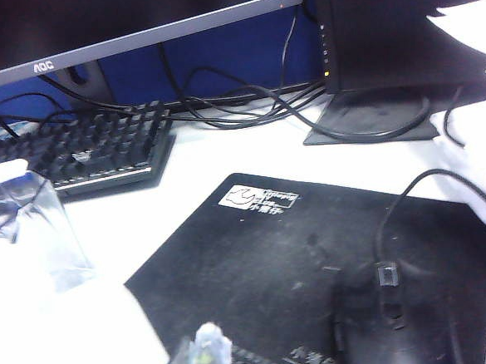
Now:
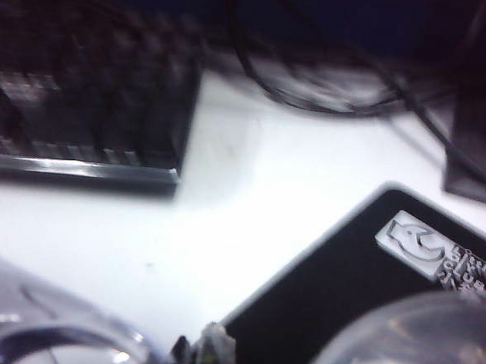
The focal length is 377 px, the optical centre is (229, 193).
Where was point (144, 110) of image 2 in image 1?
[132, 147]
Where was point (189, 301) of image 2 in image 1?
[162, 219]
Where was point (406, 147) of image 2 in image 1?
[291, 130]
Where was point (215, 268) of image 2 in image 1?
[175, 206]
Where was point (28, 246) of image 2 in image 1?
[95, 218]
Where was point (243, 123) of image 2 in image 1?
[198, 144]
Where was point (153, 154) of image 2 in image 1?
[138, 164]
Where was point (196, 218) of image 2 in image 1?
[168, 191]
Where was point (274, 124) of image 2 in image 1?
[216, 139]
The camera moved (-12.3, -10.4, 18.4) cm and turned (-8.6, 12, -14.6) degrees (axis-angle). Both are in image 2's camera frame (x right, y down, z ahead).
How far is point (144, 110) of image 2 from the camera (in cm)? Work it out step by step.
Match in image 1: (132, 147)
Lens distortion: small
With the camera's turn undone = (132, 147) rotated by (8.6, -12, 14.6) degrees = (62, 46)
Disparity in x = 62 - 144 = -82 px
Pixels from centre = 62 - 229 = -167 px
Depth = (focal length * move right - pixels from centre * move ahead) / disparity = (377 * (-12.3) - (-167) * 18.4) / (-82) = (-4637.1 - (-3072.8)) / (-82) = -1564.3 / (-82) = 19.1 cm
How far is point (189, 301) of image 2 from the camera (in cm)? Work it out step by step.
Match in image 1: (162, 219)
Lens distortion: small
With the camera's turn undone = (162, 219) rotated by (8.6, -12, 14.6) degrees = (79, 133)
Disparity in y = 133 - 301 = -168 px
Pixels from centre = 133 - 193 = -60 px
Depth = (focal length * move down - pixels from centre * move ahead) / disparity = (377 * (-10.4) - (-60) * 18.4) / (-168) = (-3920.8 - (-1104)) / (-168) = -2816.8 / (-168) = 16.8 cm
